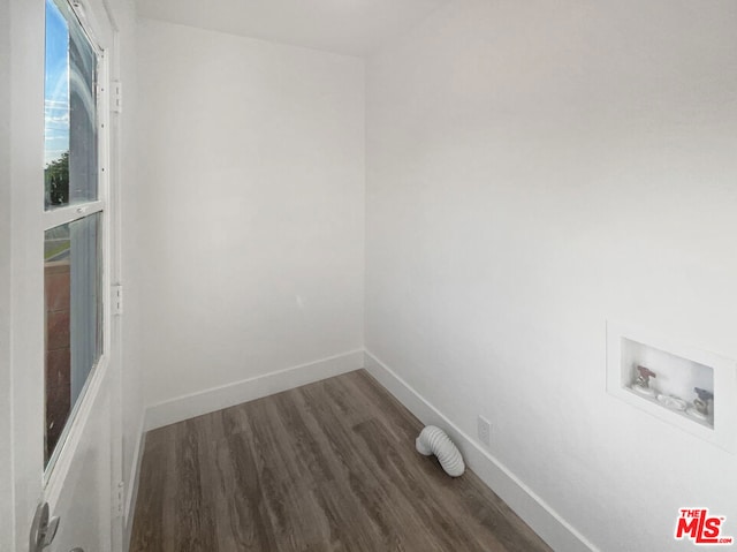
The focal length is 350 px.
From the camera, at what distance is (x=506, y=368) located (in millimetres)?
1784

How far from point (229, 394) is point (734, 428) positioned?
8.71 feet

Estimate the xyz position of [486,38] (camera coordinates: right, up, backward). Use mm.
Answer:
(585, 1176, -1757)

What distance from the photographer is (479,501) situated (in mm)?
1804

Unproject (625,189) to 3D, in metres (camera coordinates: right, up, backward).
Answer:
(0.90, 0.30, -1.24)

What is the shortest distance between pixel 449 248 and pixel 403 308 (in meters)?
0.68

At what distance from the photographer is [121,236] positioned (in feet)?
5.06

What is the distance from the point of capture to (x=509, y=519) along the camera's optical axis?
171 cm

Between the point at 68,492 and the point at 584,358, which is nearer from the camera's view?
the point at 68,492

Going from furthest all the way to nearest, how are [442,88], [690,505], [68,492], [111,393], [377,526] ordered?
[442,88]
[377,526]
[111,393]
[690,505]
[68,492]

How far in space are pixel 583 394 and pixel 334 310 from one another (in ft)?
6.47

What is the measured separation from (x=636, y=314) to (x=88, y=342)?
183 centimetres

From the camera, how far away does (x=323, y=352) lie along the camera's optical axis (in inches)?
118

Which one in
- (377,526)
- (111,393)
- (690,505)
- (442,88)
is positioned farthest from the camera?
(442,88)

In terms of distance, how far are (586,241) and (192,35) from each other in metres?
2.55

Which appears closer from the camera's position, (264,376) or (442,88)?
(442,88)

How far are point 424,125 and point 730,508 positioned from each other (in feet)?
7.10

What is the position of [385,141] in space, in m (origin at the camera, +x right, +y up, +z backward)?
(0.13, 1.02, -2.70)

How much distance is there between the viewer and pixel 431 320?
7.66ft

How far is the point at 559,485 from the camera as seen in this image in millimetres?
1537

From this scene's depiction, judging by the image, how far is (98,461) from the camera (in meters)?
1.13

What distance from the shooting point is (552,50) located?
145 centimetres

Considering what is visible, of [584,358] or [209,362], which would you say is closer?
[584,358]
